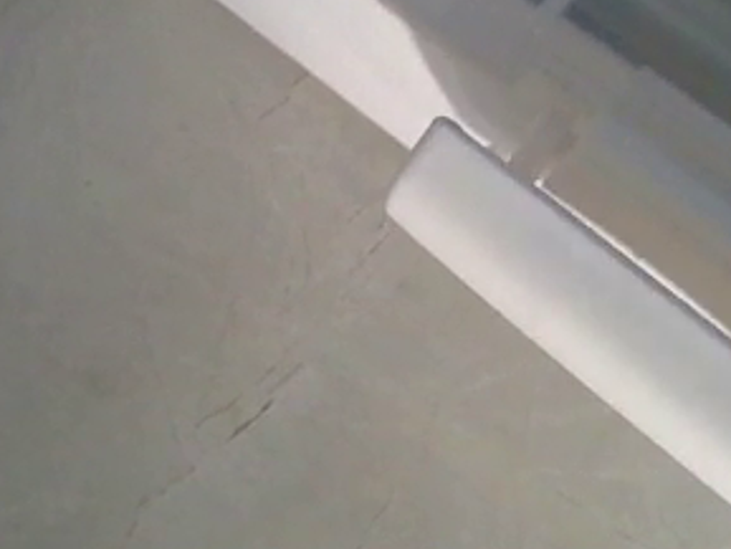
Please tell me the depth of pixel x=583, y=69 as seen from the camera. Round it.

11 cm

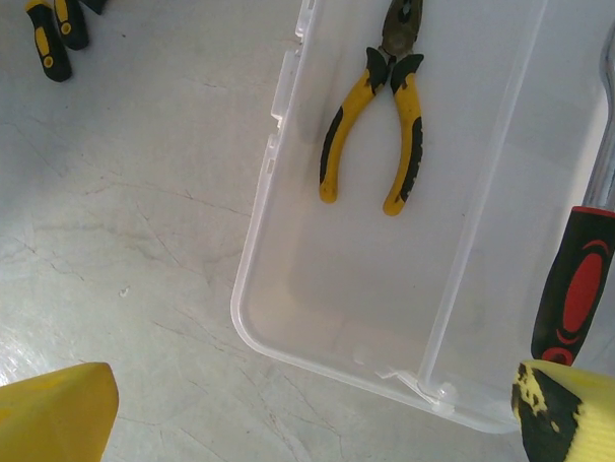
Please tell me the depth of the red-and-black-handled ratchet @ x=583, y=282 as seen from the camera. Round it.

15 cm

